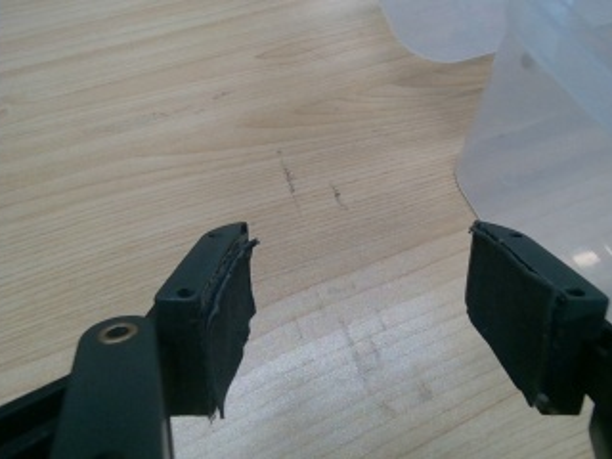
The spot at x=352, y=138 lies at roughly 9.1 inches from the camera.
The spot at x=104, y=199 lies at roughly 8.6 inches from the camera.
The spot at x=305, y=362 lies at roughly 6.8 inches from the camera.
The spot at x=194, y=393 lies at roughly 2.9 inches from the camera.
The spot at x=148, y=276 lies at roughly 7.7 inches from the camera.
